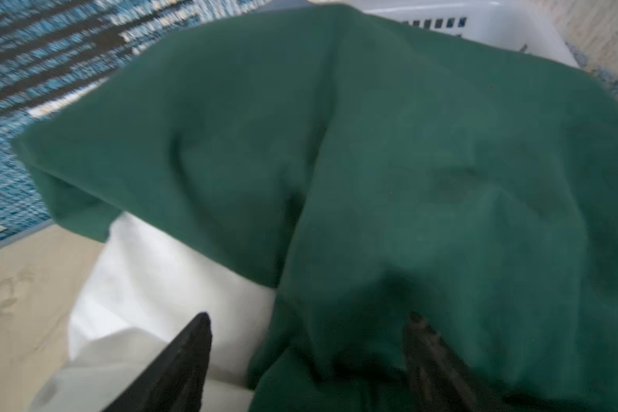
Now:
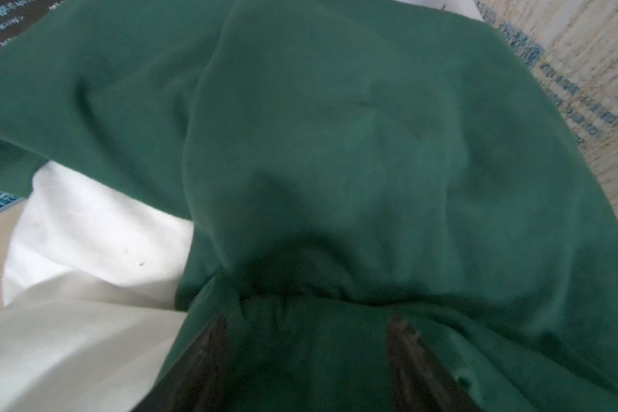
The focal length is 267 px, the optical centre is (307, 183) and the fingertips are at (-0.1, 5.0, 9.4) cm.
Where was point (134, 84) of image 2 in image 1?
[233, 143]
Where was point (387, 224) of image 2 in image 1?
[501, 314]
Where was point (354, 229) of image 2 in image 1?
[468, 321]
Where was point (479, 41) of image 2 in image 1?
[586, 94]
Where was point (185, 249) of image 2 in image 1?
[264, 318]
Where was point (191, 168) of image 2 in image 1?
[301, 250]
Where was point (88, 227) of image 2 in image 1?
[165, 287]
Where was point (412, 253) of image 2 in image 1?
[530, 351]
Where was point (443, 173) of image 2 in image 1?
[575, 262]
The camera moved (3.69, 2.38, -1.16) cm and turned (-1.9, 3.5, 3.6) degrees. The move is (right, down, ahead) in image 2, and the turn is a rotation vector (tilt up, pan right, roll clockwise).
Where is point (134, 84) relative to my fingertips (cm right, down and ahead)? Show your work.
In image 1: (233, 143)
Lens distortion: small
Without the rotation = (233, 143) rotated by (1.9, -3.5, -3.6) degrees = (212, 138)
Shift in x = 212 − 134 = 78 px
Pixels from centre = 212 − 307 = -95 px
Depth = (focal length × move right − pixels from centre × move ahead) ÷ shift = (267 × 3.69 − (-95) × (-1.16)) ÷ 78 = (985.23 − 110.2) ÷ 78 = 875.03 ÷ 78 = 11.2 cm
Right of the camera ≈ -7.3 cm
Down from the camera ≈ -3.9 cm
From the fingertips = (right, down, depth) − fingertips = (-7.3, -3.9, 11.2) − (-0.1, 5.0, 9.4) = (-7.2, -8.9, 1.8) cm
Between the fingers? no
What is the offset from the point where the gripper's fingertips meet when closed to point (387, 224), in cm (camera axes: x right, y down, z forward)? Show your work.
In image 1: (501, 314)
Lens distortion: small
Without the rotation = (501, 314) rotated by (1.9, -3.5, -3.6) degrees = (482, 287)
Shift in x = 482 − 387 = 95 px
Pixels from centre = 482 − 307 = 175 px
Depth = (focal length × move right − pixels from centre × move ahead) ÷ shift = (267 × 3.69 − 175 × (-1.16)) ÷ 95 = (985.23 − (-203)) ÷ 95 = 1188.23 ÷ 95 = 12.5 cm
Right of the camera = (x − centre x) × depth ÷ focal length = (387 − 307) × 12.5 ÷ 267 = 3.7 cm
Down from the camera = (y − centre y) × depth ÷ focal length = (224 − 183) × 12.5 ÷ 267 = 1.9 cm
From the fingertips = (right, down, depth) − fingertips = (3.7, 1.9, 12.5) − (-0.1, 5.0, 9.4) = (3.8, -3.1, 3.1) cm
Between the fingers? no
